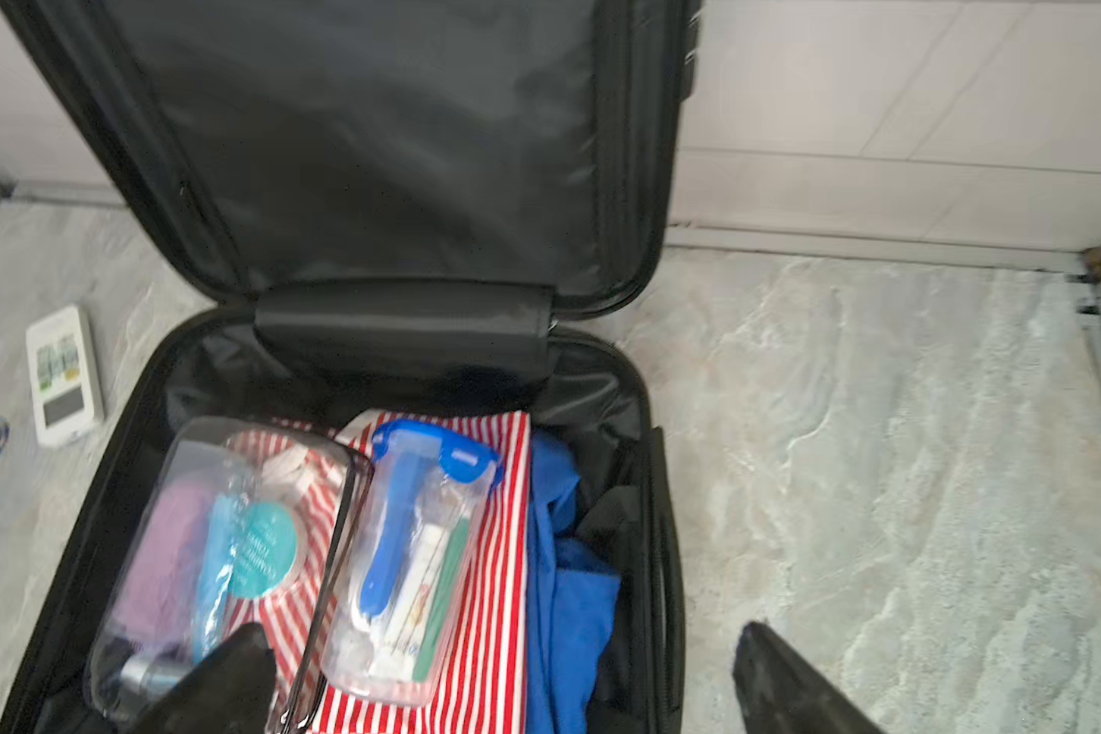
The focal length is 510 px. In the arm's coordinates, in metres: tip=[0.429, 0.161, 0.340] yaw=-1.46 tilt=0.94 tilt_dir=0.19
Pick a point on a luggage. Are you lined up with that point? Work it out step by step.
Luggage: pixel (368, 75)
Going straight down, the gripper lands at: (534, 637)
Gap right in the image ≈ -0.076 m
Gap up in the image ≈ 0.271 m
Image right, in the arm's axes = (cos(yaw), sin(yaw)) = (cos(-1.46), sin(-1.46)) = (0.111, -0.994)
Image up, in the arm's axes = (-sin(yaw), cos(yaw)) = (0.994, 0.111)
Move = gap right × image right + gap up × image up = -0.076 × (0.111, -0.994) + 0.271 × (0.994, 0.111) = (0.261, 0.106) m
New position = tip + move = (0.429, 0.161) + (0.261, 0.106) = (0.690, 0.267) m
Distance to move = √(0.261² + 0.106²) = 0.282 m
Lined up (within 0.02 m)? 0.282 ≥ 0.02, so no
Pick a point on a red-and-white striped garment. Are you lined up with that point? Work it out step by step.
Red-and-white striped garment: pixel (475, 713)
Going straight down, the gripper lands at: (534, 637)
Gap right in the image ≈ -0.037 m
Gap up in the image ≈ -0.037 m
Image right, in the arm's axes = (cos(yaw), sin(yaw)) = (cos(-1.46), sin(-1.46)) = (0.111, -0.994)
Image up, in the arm's axes = (-sin(yaw), cos(yaw)) = (0.994, 0.111)
Move = gap right × image right + gap up × image up = -0.037 × (0.111, -0.994) + (-0.037) × (0.994, 0.111) = (-0.041, 0.033) m
New position = tip + move = (0.429, 0.161) + (-0.041, 0.033) = (0.388, 0.194) m
Distance to move = √((-0.041)² + 0.033²) = 0.053 m
Lined up (within 0.02 m)? 0.053 ≥ 0.02, so no
